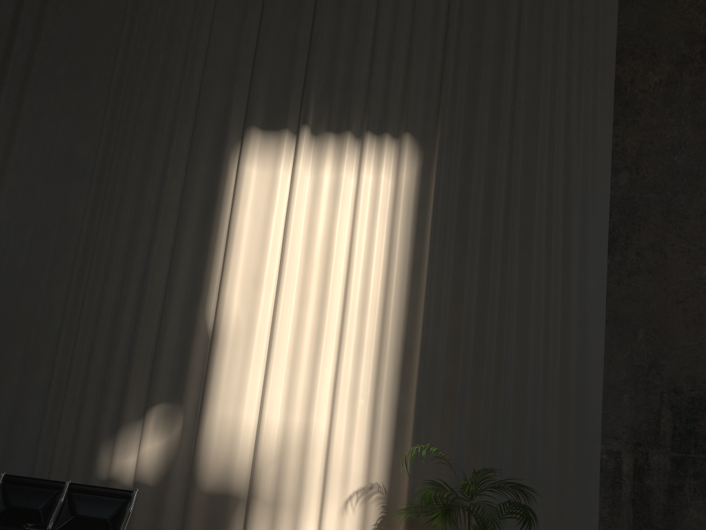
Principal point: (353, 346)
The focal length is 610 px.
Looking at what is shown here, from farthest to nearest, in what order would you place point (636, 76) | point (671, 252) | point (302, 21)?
point (302, 21) → point (636, 76) → point (671, 252)

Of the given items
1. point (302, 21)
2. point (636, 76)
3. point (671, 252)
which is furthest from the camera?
point (302, 21)

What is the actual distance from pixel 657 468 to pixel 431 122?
3824 millimetres

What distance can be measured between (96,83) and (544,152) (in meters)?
4.74

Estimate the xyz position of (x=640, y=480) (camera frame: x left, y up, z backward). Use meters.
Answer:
(-2.49, -1.16, -5.24)

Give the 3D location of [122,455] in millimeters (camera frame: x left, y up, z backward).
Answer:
(2171, -1017, -5705)

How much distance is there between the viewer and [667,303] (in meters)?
5.49

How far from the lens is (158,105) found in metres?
6.36

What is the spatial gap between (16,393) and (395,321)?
12.5 ft

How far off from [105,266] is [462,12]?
14.5ft

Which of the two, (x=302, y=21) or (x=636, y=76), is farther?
(x=302, y=21)

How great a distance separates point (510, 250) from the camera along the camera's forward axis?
556 centimetres

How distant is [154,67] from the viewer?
6.48m

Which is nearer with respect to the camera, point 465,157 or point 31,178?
point 465,157

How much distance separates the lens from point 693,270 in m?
5.51

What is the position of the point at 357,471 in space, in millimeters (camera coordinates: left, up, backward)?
(-40, -1114, -5418)

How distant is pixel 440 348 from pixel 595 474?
67.0 inches

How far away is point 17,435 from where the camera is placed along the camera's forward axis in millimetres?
5885

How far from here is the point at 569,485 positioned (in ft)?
16.9

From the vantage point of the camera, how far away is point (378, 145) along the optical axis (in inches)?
236

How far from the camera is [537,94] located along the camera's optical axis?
5.84 metres

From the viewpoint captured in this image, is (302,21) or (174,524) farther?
(302,21)

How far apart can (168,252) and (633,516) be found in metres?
4.99
